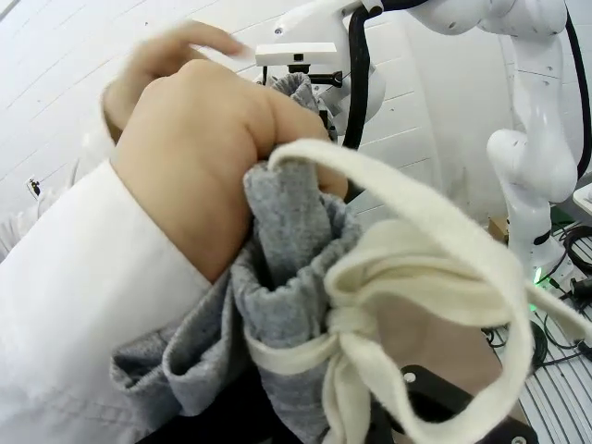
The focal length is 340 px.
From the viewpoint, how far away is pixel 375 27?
1321 millimetres

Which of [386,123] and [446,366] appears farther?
[386,123]

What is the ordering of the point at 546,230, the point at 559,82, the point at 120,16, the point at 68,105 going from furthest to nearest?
the point at 68,105, the point at 120,16, the point at 546,230, the point at 559,82

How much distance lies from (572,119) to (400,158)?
3.712ft

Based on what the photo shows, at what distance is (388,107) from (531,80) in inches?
41.05

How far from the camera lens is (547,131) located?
0.51 metres

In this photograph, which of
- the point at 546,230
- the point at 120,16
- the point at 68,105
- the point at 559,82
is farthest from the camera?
the point at 68,105

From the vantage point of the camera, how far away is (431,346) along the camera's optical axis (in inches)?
22.00

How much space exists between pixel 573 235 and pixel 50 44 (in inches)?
96.04

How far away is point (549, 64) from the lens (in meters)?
0.45

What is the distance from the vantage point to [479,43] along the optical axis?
1326mm

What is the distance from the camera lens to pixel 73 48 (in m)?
1.30

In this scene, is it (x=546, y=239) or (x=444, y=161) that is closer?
(x=546, y=239)

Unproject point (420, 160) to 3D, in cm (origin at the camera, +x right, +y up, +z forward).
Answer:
(64.7, 34.1, 162.9)

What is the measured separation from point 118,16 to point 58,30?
1.307ft

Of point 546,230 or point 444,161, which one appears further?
point 444,161

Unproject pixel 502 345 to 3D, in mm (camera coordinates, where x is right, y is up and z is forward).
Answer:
(471, -270, 625)

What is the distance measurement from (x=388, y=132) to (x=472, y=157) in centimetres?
51.0

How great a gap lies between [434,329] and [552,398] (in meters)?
0.32

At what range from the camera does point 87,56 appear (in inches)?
52.65

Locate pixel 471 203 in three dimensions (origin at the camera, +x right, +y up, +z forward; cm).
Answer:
(101.6, 13.0, 175.1)

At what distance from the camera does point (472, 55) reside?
136.0 cm

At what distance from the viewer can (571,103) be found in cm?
133.6
